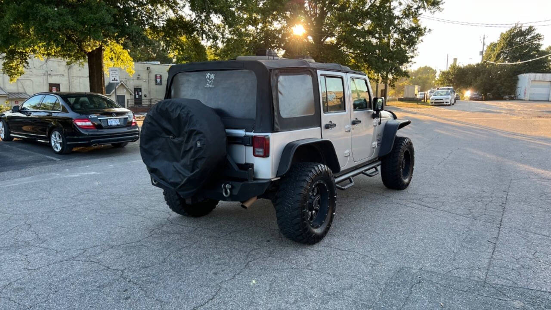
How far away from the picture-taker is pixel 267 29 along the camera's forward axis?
26.9m

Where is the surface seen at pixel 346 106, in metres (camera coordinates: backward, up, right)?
(-4.93, 0.64, 0.93)

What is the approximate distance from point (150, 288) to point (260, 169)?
1439 mm

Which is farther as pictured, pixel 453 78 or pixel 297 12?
pixel 453 78

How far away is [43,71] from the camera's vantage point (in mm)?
31078

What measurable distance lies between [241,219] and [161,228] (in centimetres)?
98

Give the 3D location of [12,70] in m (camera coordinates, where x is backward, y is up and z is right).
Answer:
(-17.48, 3.92, -12.23)

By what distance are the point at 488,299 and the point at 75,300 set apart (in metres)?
3.24

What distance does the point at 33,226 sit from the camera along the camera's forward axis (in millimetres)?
4496

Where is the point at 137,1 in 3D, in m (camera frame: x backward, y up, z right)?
(-13.41, 5.48, -4.92)

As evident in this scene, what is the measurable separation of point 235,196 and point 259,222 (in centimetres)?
105

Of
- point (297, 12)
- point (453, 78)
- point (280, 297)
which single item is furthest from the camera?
point (453, 78)

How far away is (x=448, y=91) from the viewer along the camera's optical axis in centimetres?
3753

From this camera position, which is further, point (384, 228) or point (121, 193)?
point (121, 193)

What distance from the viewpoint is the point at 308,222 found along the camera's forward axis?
12.5ft

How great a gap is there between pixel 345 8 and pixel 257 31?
20.7ft

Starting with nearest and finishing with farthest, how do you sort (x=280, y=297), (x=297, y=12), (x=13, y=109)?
(x=280, y=297) → (x=13, y=109) → (x=297, y=12)

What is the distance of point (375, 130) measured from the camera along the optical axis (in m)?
5.69

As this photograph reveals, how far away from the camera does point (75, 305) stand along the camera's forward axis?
2.84m

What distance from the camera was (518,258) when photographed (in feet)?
12.2

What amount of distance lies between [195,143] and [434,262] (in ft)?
8.32

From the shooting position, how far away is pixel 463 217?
4.94 metres

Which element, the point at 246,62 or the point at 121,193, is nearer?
the point at 246,62
